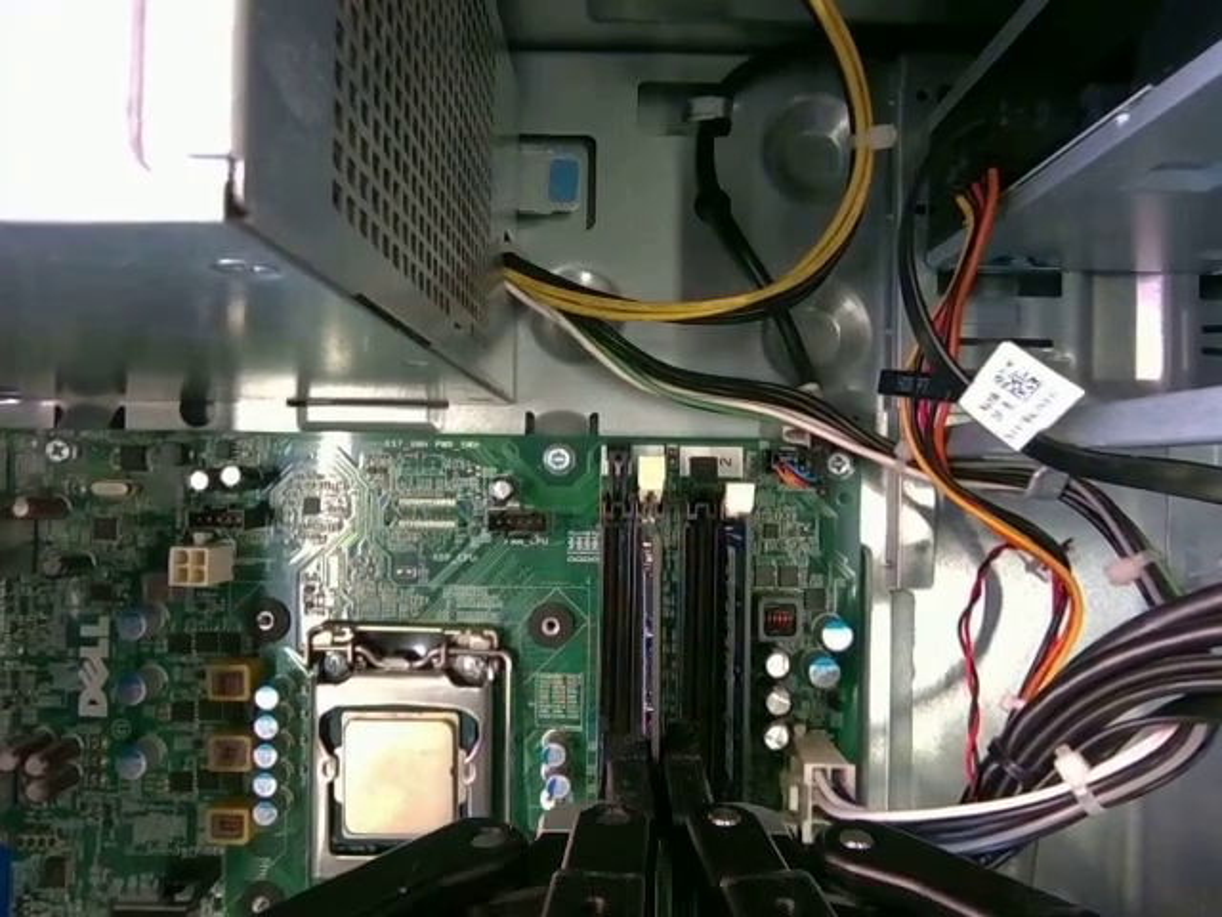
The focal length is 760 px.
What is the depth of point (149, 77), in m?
0.056
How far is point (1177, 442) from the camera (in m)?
0.104
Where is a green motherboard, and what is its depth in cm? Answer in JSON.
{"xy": [291, 654], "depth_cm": 19.6}
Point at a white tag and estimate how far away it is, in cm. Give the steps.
Pixel: (1016, 396)
Endpoints: (979, 370), (1053, 422)
Size in pixels = sqrt((1053 - 979)^2 + (422 - 370)^2) = 90 px
Real size ≈ 1.3 cm
Distance = focal length * real size / size in pixels = 760 * 1.3 / 90 = 11.0 cm
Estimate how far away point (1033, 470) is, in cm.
17.0
